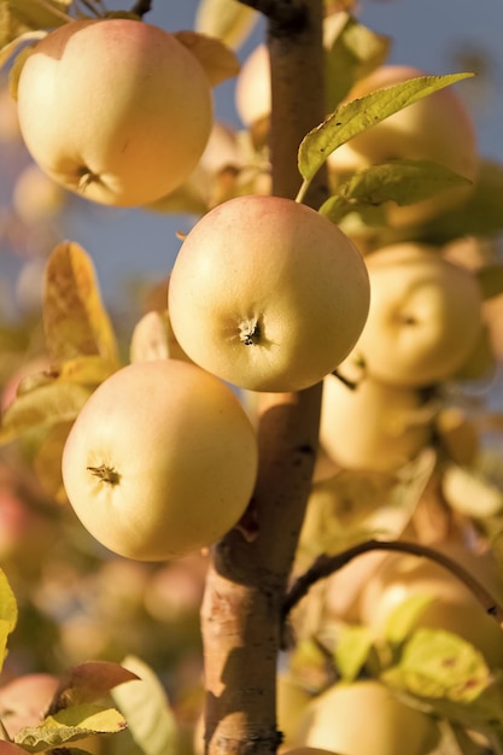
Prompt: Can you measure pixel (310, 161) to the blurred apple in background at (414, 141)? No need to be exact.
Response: About 17 cm.

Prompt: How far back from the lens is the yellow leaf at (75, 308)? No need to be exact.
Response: About 68 cm.

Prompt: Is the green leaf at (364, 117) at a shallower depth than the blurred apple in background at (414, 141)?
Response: Yes.

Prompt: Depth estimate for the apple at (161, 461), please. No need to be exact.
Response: About 57 cm.

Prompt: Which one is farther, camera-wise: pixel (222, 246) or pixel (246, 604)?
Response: Pixel (246, 604).

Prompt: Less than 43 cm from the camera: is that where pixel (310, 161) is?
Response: No.

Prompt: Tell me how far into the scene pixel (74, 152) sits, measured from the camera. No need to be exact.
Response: About 61 cm.

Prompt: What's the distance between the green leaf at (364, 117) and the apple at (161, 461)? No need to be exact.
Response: About 13 cm.

